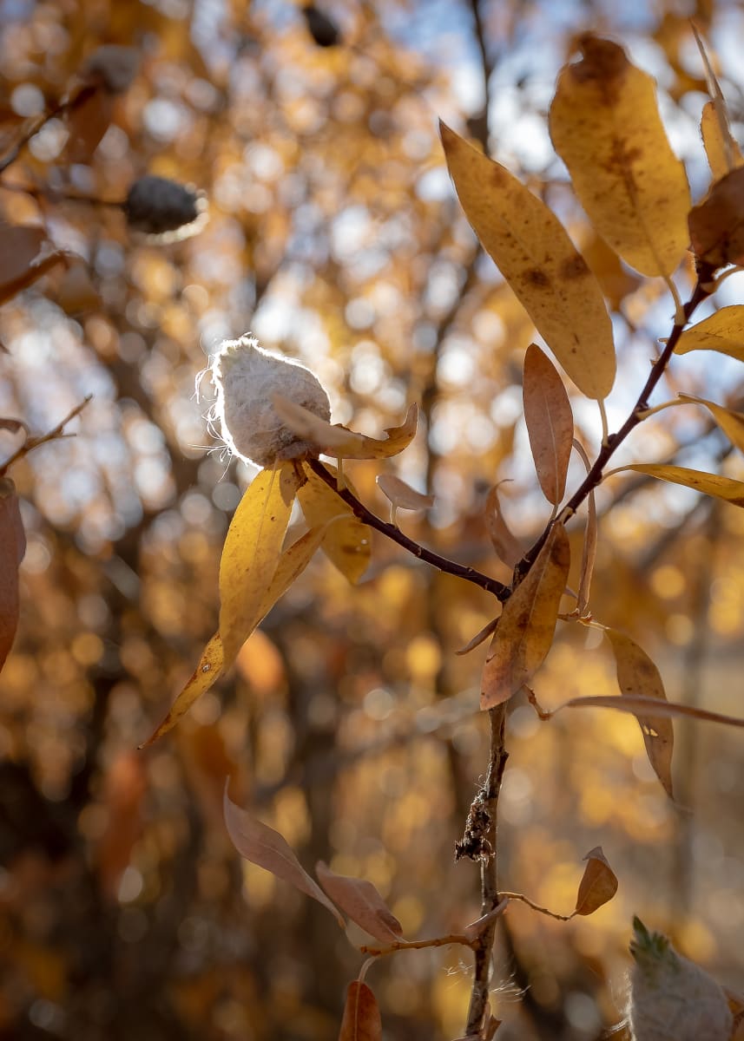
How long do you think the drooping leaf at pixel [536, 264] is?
54 millimeters
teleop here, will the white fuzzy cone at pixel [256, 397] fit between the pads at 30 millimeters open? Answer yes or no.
Yes
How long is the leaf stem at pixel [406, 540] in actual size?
42 millimeters
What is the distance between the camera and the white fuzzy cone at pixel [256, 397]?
218 millimeters
